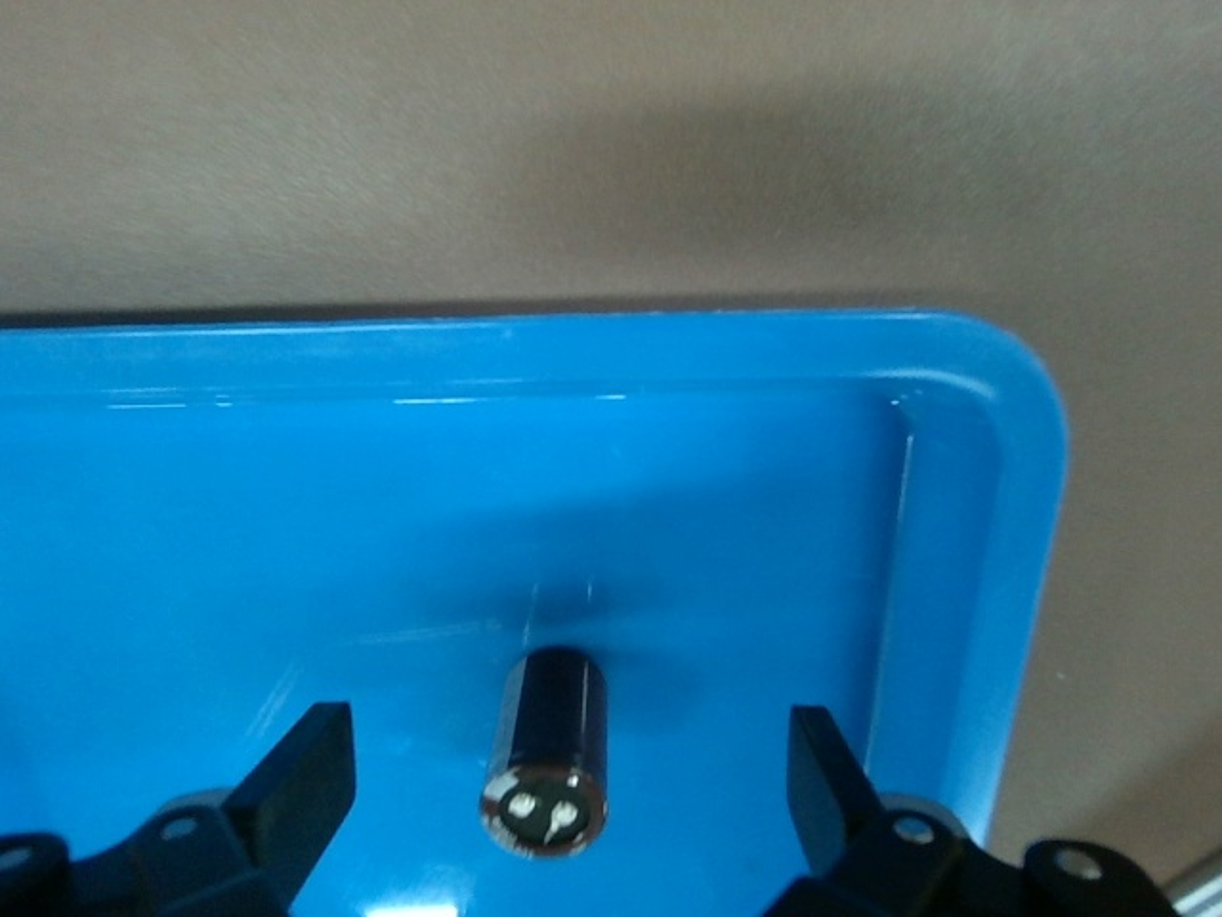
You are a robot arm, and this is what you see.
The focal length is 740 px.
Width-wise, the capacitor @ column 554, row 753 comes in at twenty-eight millimetres.
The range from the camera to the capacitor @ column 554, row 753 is one hundred seventy-five millimetres.
